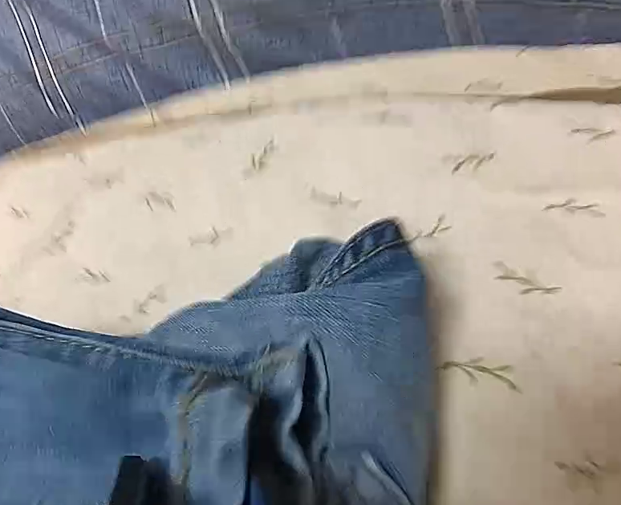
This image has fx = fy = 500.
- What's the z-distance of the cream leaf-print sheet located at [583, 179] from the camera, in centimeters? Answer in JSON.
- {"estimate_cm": 20.5}
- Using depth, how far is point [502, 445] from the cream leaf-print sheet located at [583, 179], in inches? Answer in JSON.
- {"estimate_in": 5.2}
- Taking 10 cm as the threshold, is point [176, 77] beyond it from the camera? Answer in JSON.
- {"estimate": true}
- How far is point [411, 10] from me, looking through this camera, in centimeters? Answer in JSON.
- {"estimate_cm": 28.3}
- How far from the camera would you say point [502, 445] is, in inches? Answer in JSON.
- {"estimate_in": 5.6}
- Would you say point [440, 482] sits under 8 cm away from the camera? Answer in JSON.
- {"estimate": false}
